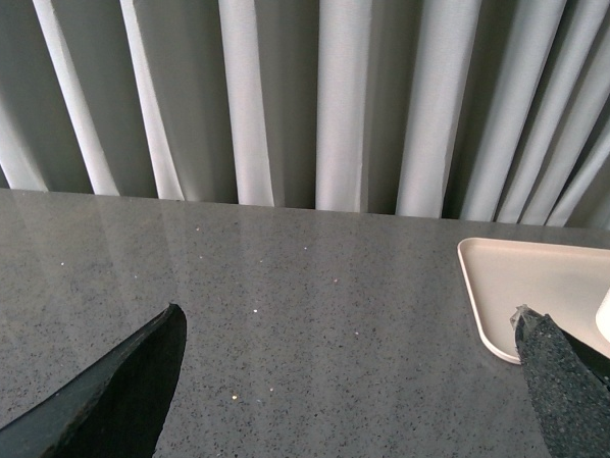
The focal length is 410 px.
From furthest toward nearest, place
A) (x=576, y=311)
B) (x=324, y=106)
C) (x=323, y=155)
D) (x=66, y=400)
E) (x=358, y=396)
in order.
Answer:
(x=323, y=155) > (x=324, y=106) > (x=576, y=311) > (x=358, y=396) > (x=66, y=400)

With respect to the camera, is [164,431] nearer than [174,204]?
Yes

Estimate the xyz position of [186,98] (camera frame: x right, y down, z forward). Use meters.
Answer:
(-0.174, -0.191, 0.598)

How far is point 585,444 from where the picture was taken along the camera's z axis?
7.5 cm

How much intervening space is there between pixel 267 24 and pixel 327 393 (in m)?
0.439

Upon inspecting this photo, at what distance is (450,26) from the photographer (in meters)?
0.490

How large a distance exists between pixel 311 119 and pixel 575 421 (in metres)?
0.587

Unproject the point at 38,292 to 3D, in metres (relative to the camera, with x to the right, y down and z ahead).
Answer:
(-0.318, 0.075, 0.484)

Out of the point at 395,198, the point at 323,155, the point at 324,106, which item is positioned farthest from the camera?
the point at 395,198

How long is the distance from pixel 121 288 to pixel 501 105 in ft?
1.778

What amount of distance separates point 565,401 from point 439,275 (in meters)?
0.453

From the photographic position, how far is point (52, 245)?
1.879 ft

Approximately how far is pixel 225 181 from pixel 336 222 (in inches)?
8.31

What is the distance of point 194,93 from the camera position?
0.603m

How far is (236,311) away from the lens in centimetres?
45.5

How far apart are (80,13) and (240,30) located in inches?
8.80

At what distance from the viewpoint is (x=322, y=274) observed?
0.515 m

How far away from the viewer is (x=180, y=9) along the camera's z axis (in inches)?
21.15

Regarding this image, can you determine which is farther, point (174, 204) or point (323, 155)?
point (174, 204)

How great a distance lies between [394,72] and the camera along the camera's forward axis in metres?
0.565

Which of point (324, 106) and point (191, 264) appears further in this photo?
point (324, 106)

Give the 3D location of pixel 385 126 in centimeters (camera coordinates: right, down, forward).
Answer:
(12.0, -15.2, 60.7)

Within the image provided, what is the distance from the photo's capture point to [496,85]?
0.539 m
